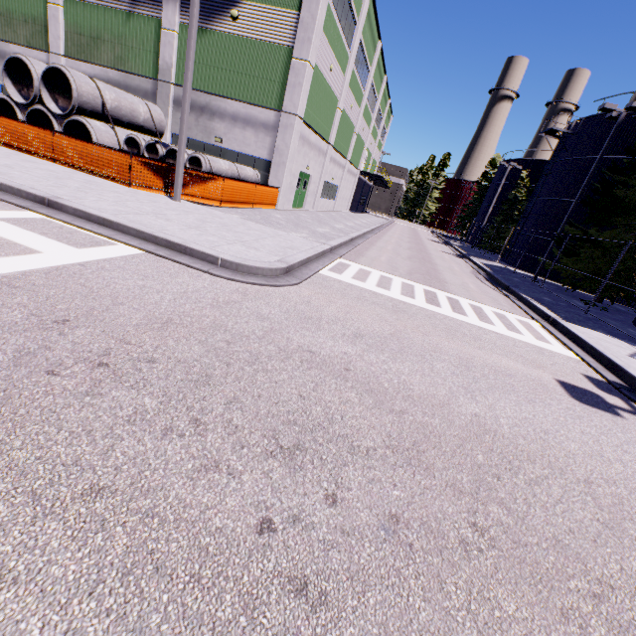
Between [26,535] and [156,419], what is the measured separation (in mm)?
978

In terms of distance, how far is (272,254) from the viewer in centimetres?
764

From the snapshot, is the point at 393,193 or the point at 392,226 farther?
the point at 393,193

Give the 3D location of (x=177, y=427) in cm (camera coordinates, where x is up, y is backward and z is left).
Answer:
(-87, -253, 112)

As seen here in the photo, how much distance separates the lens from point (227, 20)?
17.1 metres

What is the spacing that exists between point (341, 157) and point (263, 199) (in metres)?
16.4

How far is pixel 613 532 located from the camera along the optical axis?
9.01 feet

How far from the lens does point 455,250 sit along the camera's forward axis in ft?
93.9

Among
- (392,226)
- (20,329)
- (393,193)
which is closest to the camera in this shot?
(20,329)

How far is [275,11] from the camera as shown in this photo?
1641cm

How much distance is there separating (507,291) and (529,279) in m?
8.17

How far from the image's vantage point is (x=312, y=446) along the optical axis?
2729 mm

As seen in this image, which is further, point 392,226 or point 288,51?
point 392,226

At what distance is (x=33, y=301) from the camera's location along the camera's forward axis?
3.62 m

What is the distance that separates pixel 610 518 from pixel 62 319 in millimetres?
5758

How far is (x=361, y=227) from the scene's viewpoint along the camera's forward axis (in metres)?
28.5

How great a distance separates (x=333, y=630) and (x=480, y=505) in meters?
1.61

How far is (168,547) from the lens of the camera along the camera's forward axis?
1.77m

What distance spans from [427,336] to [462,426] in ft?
8.72

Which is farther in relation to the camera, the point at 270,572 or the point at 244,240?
the point at 244,240

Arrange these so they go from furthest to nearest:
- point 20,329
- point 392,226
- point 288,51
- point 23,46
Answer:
point 392,226 > point 23,46 > point 288,51 > point 20,329

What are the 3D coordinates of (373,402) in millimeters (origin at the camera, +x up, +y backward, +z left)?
(-952, -3564, -618)

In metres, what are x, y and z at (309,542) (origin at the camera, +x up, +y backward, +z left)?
(-1.41, -1.99, 0.05)
